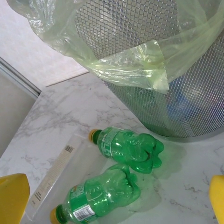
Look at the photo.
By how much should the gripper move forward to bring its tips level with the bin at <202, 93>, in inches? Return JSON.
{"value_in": 5.1}
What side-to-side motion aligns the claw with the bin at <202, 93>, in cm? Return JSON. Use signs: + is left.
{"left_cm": -9.4}
